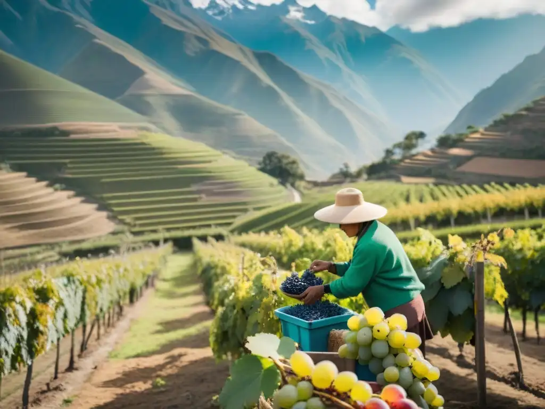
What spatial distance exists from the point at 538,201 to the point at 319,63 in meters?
62.6

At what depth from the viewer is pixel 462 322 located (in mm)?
3652

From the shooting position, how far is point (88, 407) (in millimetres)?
4332

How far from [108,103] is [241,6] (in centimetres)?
2856

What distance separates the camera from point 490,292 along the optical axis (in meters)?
3.61

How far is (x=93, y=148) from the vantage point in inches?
1389

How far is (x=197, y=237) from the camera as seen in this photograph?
96.3ft

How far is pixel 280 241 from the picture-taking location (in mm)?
12398

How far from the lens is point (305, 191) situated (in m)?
37.1

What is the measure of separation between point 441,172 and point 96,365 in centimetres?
2289

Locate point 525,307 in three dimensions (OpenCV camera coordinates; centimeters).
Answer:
(320, 130, 562)

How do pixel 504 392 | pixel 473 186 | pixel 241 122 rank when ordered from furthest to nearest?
1. pixel 241 122
2. pixel 473 186
3. pixel 504 392

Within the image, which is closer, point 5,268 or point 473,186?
point 5,268

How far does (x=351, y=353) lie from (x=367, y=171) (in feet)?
115

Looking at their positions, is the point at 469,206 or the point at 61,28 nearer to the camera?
the point at 469,206

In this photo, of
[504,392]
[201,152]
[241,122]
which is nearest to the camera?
[504,392]

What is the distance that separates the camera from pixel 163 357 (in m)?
6.12

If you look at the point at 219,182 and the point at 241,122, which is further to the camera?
the point at 241,122

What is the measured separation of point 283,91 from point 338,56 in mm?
10284

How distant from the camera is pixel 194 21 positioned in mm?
61312

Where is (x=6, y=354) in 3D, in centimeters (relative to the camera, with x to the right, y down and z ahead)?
(-241, 136, 403)

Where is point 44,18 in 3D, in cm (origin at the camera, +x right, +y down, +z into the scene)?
(-1603, -1304, 3122)

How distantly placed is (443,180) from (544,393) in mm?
22310
